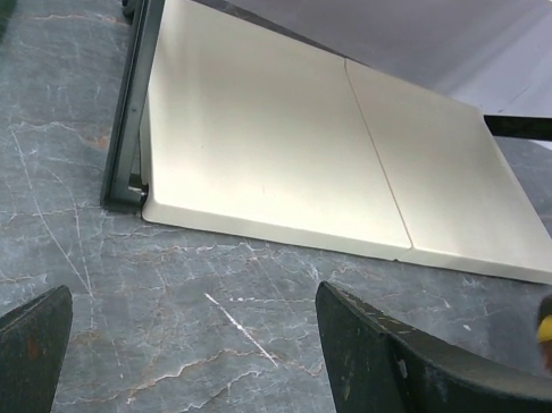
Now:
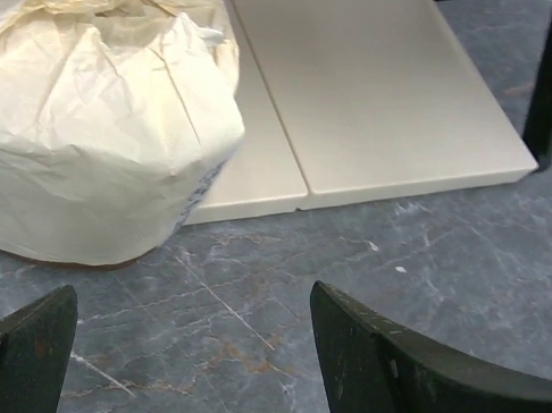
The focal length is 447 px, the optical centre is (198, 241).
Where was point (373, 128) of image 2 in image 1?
[453, 213]
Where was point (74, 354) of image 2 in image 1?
[236, 322]
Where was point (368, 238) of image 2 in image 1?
[443, 297]
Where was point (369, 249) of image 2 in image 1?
[444, 305]
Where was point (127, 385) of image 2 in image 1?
[273, 357]
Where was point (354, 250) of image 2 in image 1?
[434, 303]
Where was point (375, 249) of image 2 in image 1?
[448, 306]
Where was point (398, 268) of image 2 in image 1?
[465, 326]
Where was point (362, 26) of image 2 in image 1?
[444, 139]
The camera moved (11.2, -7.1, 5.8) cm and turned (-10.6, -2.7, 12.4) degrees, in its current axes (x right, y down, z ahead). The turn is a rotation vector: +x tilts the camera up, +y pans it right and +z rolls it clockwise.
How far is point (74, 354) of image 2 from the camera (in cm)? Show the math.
Match in image 1: (236, 322)
Lens distortion: small
With the camera's turn undone = (236, 322) rotated by (10.6, 2.7, -12.4) degrees = (264, 227)
Parallax in x = 264 − 74 = 190 px
Pixels from centre = 264 − 198 = 66 px
Depth = (focal length × move right − pixels from centre × move ahead) ÷ parallax = (447 × 11.2 − 66 × 5.8) ÷ 190 = (5006.4 − 382.8) ÷ 190 = 4623.6 ÷ 190 = 24.3 cm
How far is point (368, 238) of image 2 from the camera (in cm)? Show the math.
Match in image 1: (443, 297)
Lens distortion: small
With the camera's turn undone = (443, 297) rotated by (10.6, 2.7, -12.4) degrees = (470, 157)
Parallax in x = 470 − 368 = 102 px
Pixels from centre = 470 − 198 = 272 px
Depth = (focal length × move right − pixels from centre × move ahead) ÷ parallax = (447 × 11.2 − 272 × 5.8) ÷ 102 = (5006.4 − 1577.6) ÷ 102 = 3428.8 ÷ 102 = 33.6 cm
